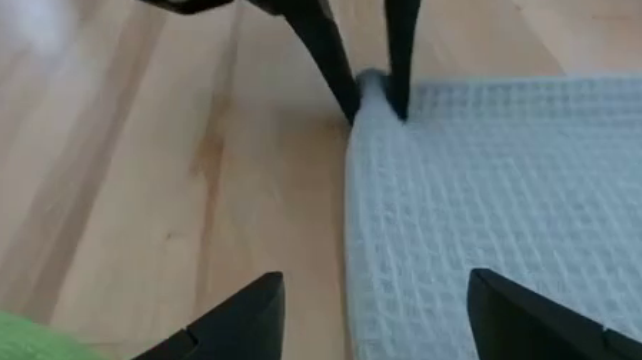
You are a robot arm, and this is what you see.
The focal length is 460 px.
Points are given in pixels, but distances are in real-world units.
distance the point at x=2, y=79 to the point at x=606, y=315:
29.1 centimetres
camera range gap the point at x=433, y=220 over the point at x=606, y=315:
2.9 centimetres
the point at x=259, y=326 observed depth:
8.1 centimetres
